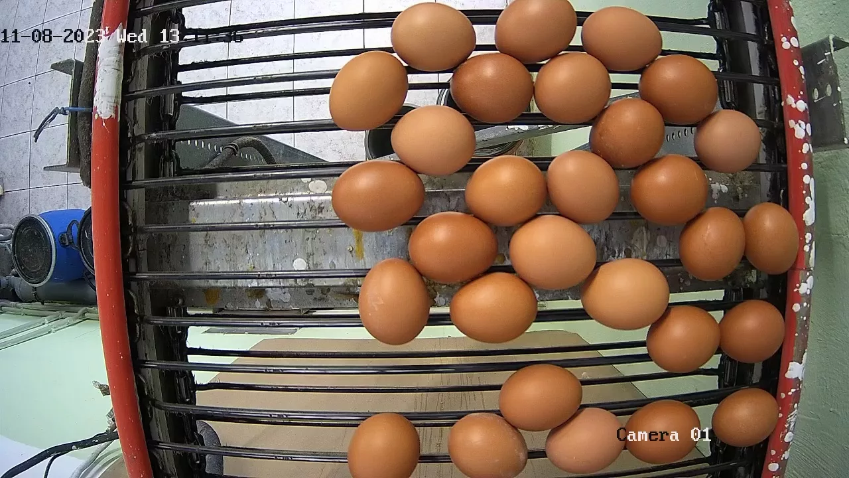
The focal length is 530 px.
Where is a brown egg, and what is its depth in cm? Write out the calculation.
Location: (377, 196)
Endpoints: (330, 200), (424, 190)
Apparent size = √((424 − 330)² + (200 − 190)²) = 95 px
Actual size ≈ 5.8 cm
Distance from the camera = focal length × actual size / apparent size = 530 × 5.8 / 95 = 32.4 cm
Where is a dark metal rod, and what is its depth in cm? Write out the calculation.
Location: (330, 172)
Endpoints: (127, 182), (784, 166)
Apparent size = √((784 − 127)² + (182 − 166)²) = 657 px
Actual size ≈ 45.8 cm
Distance from the camera = focal length × actual size / apparent size = 530 × 45.8 / 657 = 36.9 cm
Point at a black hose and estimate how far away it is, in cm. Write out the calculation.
Location: (239, 146)
Endpoints: (203, 166), (267, 146)
Apparent size = √((267 − 203)² + (166 − 146)²) = 67 px
Actual size ≈ 7.8 cm
Distance from the camera = focal length × actual size / apparent size = 530 × 7.8 / 67 = 61.7 cm
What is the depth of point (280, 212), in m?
0.378
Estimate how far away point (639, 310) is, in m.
0.324
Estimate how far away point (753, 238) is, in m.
0.345
